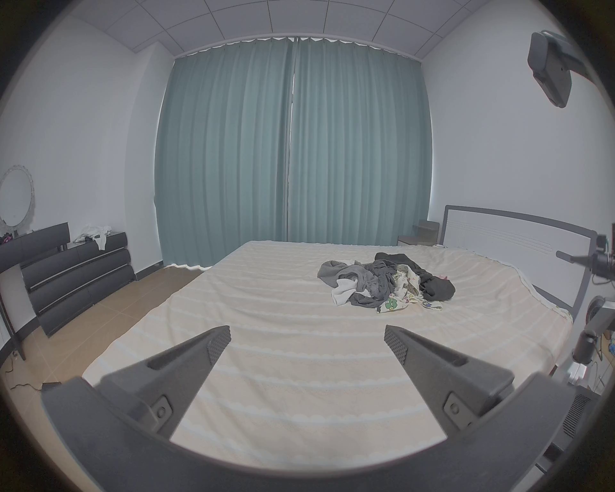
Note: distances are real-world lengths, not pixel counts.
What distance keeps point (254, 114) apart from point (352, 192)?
1327 mm

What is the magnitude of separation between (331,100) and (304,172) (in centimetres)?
86.3

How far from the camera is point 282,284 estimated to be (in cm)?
70.7

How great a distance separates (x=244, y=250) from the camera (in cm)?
119.0

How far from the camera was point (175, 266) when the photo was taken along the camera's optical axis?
1831mm

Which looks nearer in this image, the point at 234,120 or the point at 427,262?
the point at 427,262

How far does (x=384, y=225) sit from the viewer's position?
5.744 feet

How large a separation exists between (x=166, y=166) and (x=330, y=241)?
6.963 ft

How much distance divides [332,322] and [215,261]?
5.891 feet

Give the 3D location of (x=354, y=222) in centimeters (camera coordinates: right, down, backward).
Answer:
(50.5, -25.3, -172.4)

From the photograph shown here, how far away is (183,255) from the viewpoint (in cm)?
179.0

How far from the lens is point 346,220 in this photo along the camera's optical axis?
1.717 metres

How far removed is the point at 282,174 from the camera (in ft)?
5.162

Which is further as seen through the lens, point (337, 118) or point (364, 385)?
point (337, 118)

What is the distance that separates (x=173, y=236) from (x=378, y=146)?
2593 millimetres

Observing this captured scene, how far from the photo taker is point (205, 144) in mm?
1460

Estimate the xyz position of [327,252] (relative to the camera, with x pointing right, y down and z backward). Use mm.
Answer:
(150, 52, -1214)

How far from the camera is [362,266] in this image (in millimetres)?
697

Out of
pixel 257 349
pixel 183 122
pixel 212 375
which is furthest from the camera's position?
pixel 183 122

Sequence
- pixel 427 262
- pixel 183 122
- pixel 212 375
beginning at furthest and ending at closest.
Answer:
pixel 183 122 > pixel 427 262 > pixel 212 375

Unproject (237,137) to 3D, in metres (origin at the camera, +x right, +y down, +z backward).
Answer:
(-0.721, -1.128, -1.462)

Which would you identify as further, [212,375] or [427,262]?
[427,262]

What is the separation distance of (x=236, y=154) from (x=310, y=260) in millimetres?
1371
